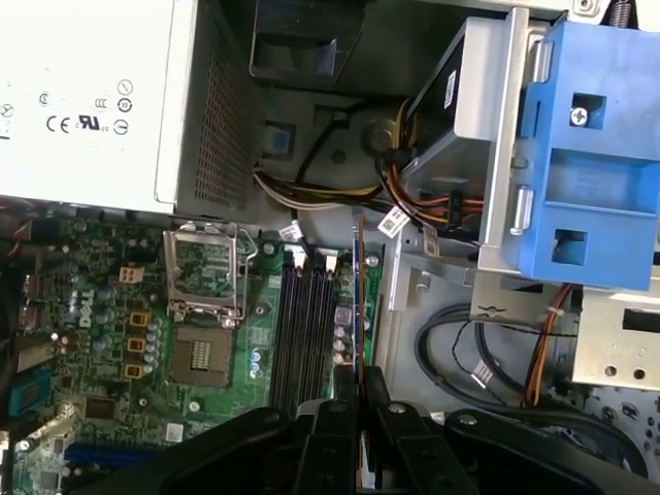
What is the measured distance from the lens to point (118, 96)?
13.8cm

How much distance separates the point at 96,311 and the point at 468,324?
267mm

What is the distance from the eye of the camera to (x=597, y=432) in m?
0.25

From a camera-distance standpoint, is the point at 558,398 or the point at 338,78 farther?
the point at 558,398

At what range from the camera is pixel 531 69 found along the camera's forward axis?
134 mm

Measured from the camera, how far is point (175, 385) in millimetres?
287

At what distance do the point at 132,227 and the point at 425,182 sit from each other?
0.20 metres

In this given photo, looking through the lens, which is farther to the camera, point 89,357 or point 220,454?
point 89,357

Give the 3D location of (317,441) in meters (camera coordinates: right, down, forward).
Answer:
(-0.003, 0.043, 0.092)

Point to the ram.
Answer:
[358, 299]

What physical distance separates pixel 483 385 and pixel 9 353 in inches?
11.82

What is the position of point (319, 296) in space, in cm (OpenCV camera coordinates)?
(-0.8, 3.0, 27.9)

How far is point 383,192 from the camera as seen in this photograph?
290mm

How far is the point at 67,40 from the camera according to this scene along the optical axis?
137 mm

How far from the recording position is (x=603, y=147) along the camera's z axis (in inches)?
5.07

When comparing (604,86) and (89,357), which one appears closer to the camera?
(604,86)

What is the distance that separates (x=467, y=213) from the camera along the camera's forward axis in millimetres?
264

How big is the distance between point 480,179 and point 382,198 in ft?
0.28
